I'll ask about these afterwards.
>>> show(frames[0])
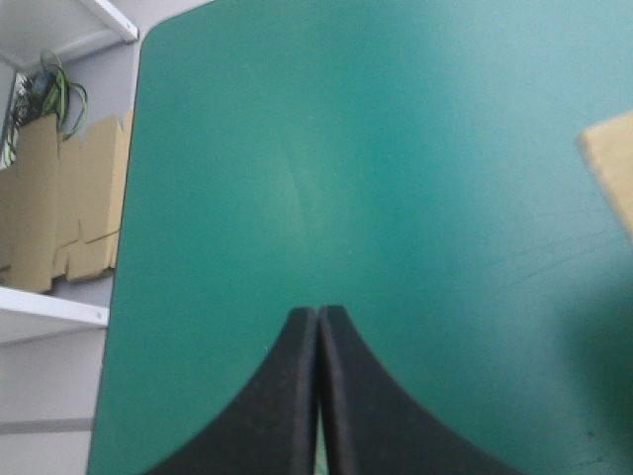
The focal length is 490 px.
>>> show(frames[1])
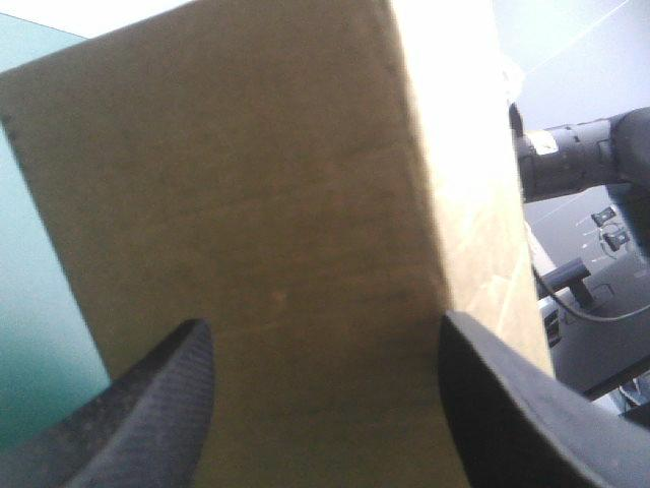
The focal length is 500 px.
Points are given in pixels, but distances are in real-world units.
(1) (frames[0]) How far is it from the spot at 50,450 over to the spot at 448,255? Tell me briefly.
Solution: 1.583 m or so.
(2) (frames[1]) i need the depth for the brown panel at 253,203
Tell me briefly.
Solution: Somewhere near 0.120 m.
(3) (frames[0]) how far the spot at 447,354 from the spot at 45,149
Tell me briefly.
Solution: Approximately 2.200 m.
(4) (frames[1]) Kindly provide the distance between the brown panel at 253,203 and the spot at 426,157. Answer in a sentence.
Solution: I get 0.042 m.
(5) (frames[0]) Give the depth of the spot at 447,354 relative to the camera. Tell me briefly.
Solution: Roughly 0.319 m.
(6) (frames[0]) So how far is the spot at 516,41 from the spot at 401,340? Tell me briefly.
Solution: Roughly 0.241 m in a straight line.
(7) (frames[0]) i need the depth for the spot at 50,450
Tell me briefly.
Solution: Roughly 1.471 m from the viewpoint.
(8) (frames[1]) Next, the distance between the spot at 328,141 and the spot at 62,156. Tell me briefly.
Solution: Straight line: 0.068 m.
